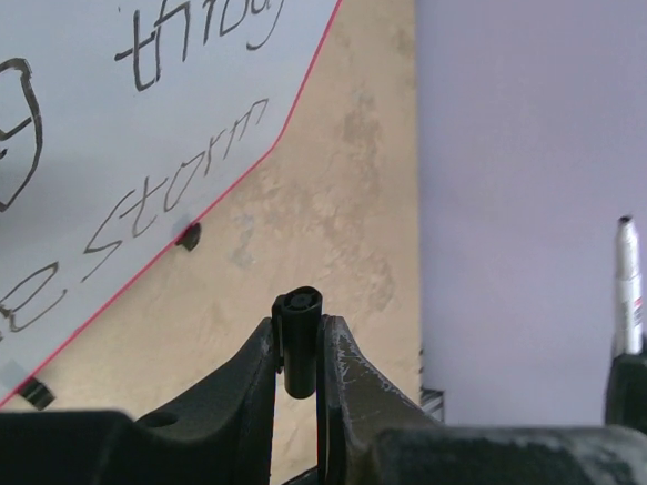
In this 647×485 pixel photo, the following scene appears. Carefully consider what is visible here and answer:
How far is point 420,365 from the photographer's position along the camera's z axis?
2.517ft

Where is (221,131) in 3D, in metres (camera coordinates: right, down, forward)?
(-0.066, -0.072, 0.310)

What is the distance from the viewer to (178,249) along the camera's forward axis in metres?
0.42

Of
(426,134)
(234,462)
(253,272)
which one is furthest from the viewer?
(426,134)

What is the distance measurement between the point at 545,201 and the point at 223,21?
0.57m

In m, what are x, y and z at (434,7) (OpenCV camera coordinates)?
(0.181, -0.383, 0.772)

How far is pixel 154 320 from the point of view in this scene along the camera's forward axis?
0.40m

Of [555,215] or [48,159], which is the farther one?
[555,215]

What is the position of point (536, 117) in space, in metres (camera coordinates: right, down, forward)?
(0.302, -0.177, 0.667)

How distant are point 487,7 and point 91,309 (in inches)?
27.19

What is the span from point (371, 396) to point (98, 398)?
0.34 metres

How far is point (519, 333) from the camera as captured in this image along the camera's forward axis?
683 mm

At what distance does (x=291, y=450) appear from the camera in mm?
520

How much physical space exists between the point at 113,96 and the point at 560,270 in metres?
0.62

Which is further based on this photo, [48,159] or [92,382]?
[92,382]

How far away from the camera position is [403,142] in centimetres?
70.5

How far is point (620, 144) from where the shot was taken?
59.9cm

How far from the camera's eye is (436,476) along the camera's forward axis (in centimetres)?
3.1

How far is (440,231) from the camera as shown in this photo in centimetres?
76.5

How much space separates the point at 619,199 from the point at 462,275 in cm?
24.1

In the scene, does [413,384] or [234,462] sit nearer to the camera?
[234,462]

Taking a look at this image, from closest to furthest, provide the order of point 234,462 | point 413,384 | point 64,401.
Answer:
1. point 234,462
2. point 64,401
3. point 413,384

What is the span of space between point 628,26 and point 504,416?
0.56m
